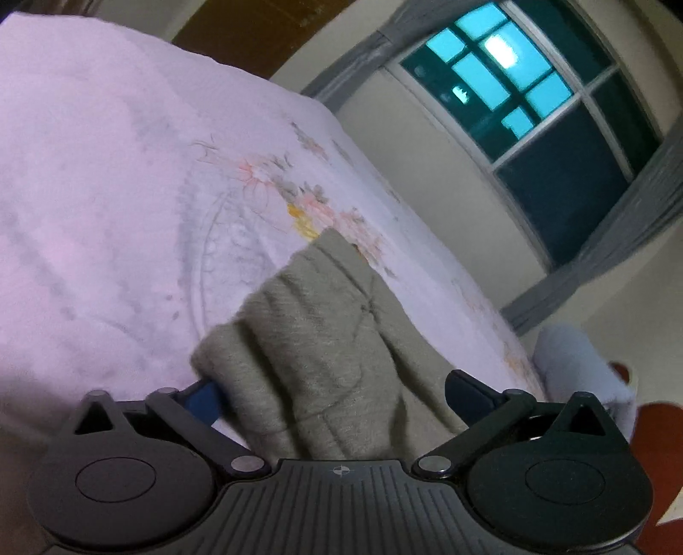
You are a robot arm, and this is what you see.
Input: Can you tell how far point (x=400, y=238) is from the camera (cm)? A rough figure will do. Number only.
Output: 54
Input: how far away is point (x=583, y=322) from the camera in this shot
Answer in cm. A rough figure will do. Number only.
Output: 173
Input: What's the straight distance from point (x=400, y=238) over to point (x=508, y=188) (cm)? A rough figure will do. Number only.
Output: 144
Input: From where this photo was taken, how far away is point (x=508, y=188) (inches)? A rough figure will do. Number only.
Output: 63
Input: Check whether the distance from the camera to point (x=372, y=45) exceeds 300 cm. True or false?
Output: False
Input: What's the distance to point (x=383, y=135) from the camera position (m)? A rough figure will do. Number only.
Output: 1.51
